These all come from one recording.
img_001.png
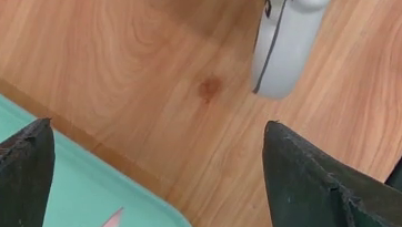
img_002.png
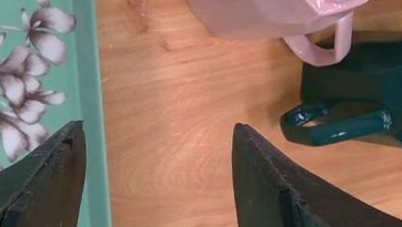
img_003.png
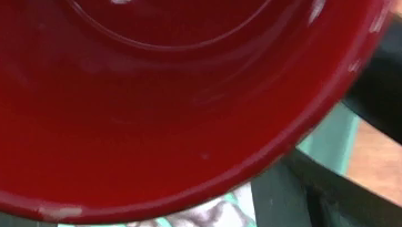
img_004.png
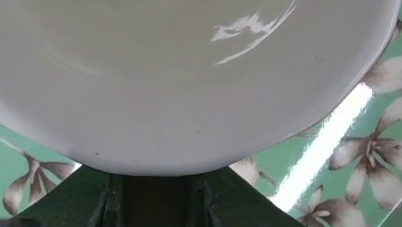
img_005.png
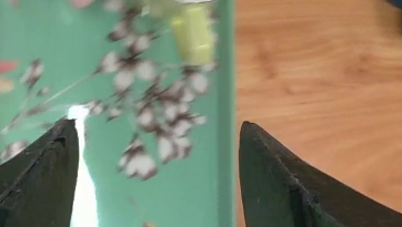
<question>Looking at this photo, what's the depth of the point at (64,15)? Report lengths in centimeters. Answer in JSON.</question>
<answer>{"result_cm": 39}</answer>
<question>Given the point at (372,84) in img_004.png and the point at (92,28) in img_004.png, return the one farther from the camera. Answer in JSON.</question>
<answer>{"result": "point at (372,84) in img_004.png"}</answer>
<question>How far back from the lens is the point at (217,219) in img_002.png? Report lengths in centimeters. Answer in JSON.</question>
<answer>{"result_cm": 36}</answer>
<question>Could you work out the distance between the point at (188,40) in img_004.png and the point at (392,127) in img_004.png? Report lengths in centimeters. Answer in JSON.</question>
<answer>{"result_cm": 13}</answer>
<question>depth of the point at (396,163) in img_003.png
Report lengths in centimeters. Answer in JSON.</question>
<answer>{"result_cm": 19}</answer>
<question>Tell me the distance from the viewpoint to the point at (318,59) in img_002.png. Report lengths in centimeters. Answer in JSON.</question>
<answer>{"result_cm": 34}</answer>
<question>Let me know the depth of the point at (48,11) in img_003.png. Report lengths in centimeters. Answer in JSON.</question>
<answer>{"result_cm": 14}</answer>
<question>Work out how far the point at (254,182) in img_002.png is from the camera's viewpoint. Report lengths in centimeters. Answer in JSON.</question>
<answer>{"result_cm": 11}</answer>
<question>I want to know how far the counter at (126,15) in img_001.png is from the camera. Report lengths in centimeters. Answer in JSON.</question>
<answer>{"result_cm": 28}</answer>
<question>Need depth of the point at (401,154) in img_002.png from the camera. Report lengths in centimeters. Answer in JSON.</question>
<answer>{"result_cm": 42}</answer>
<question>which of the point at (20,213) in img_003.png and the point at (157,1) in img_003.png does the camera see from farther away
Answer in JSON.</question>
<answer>{"result": "point at (157,1) in img_003.png"}</answer>
